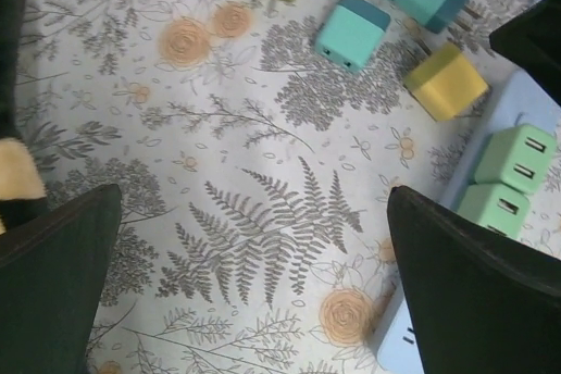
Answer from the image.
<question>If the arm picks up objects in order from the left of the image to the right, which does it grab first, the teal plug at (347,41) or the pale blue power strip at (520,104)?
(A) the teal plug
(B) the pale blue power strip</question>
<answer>A</answer>
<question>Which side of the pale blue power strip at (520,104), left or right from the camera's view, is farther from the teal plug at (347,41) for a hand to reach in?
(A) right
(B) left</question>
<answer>A</answer>
